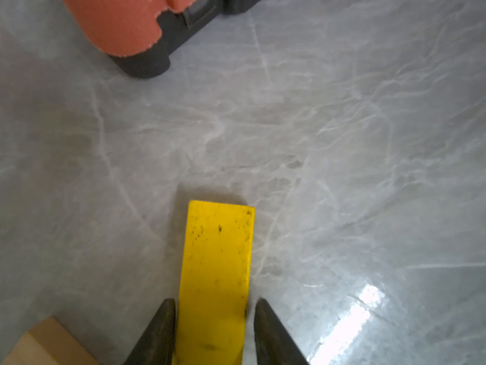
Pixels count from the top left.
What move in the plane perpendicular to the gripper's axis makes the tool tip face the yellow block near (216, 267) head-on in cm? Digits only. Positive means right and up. 0.1, 2.1
